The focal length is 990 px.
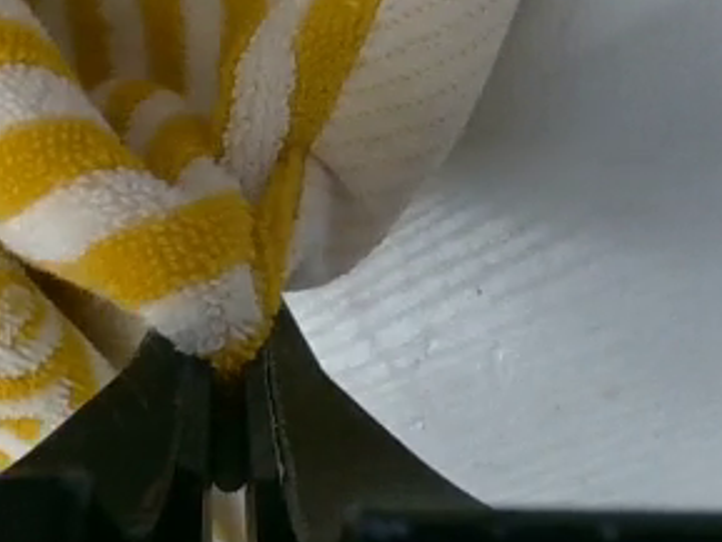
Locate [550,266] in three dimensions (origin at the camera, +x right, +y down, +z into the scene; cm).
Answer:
(3.0, -0.1, 16.4)

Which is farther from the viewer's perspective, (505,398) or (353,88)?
(505,398)

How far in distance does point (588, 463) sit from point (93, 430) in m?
0.11

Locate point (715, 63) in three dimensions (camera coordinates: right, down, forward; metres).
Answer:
(0.049, -0.029, 0.142)

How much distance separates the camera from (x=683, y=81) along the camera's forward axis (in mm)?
145

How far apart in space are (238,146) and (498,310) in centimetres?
5.8

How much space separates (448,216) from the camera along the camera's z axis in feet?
0.54

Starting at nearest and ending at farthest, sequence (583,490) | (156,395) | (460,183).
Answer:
(156,395), (460,183), (583,490)

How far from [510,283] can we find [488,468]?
0.128ft

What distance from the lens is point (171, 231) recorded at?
120mm

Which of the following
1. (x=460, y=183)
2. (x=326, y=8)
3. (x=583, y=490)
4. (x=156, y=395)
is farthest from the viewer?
(x=583, y=490)

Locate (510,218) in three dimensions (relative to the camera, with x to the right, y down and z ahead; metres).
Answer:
(0.024, -0.009, 0.163)

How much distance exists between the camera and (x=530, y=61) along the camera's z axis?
0.490 feet

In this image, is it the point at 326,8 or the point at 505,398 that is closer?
the point at 326,8

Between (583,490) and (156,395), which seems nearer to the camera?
(156,395)

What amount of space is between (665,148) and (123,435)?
0.317 feet

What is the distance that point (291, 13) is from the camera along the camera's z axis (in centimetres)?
13.7

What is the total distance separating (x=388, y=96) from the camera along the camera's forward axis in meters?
0.14

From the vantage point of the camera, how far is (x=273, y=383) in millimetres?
104

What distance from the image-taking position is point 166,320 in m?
0.12

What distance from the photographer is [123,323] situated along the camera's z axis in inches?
5.51

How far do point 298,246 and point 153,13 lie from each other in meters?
0.05

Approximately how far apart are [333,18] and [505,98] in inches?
1.28
